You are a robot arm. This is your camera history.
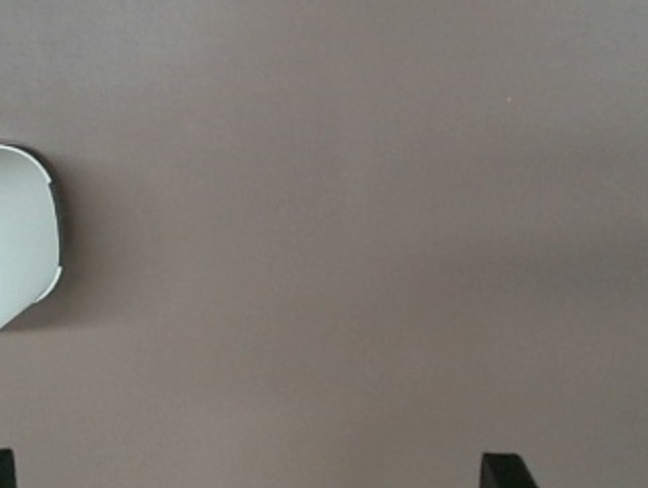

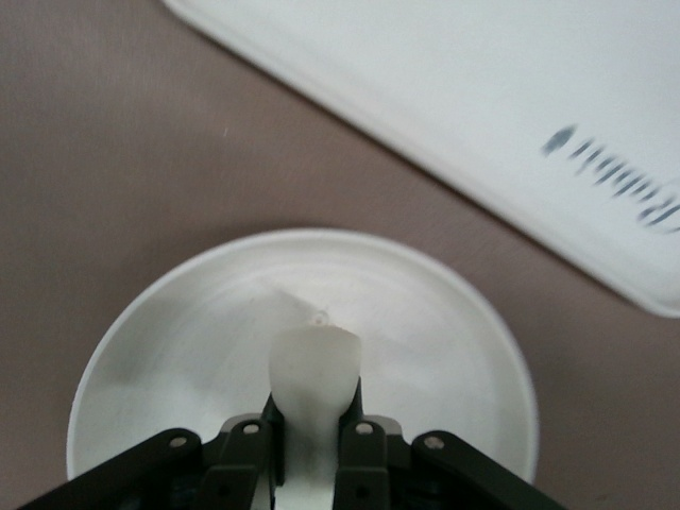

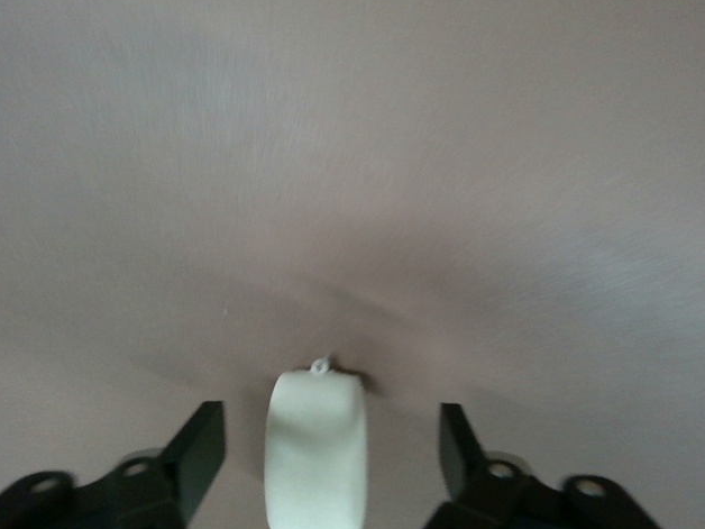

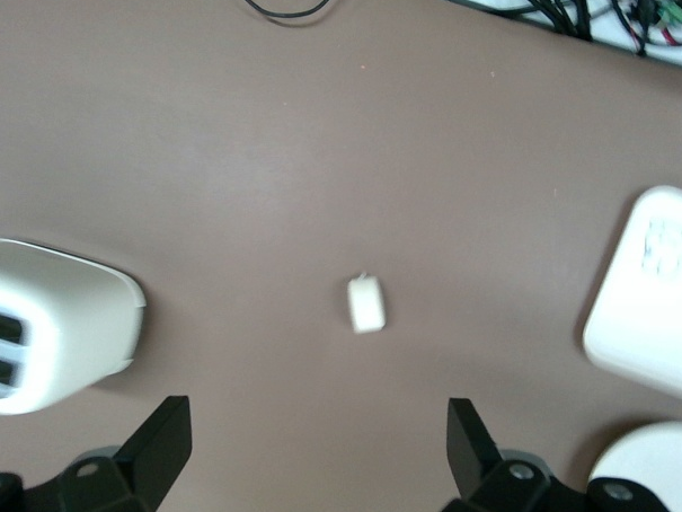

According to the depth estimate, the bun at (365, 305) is 51.3 cm from the camera.
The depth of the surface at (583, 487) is 53.6 cm.
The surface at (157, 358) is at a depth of 55.9 cm.
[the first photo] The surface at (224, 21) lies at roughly 61.3 cm from the camera.
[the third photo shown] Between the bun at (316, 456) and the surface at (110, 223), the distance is 12.1 cm.
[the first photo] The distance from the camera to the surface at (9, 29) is 61.3 cm.
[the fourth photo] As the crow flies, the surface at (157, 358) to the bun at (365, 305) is 27.8 cm.
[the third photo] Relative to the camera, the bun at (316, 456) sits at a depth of 15.1 cm.
